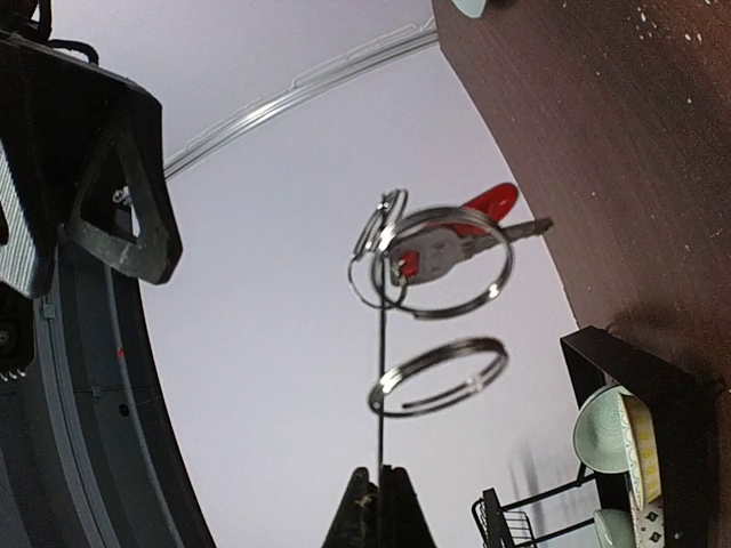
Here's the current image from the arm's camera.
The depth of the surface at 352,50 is 76.4 centimeters.
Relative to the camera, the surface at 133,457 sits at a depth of 231.6 centimeters.
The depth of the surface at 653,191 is 25.1 centimeters.
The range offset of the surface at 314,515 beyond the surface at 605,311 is 25.7 centimeters.
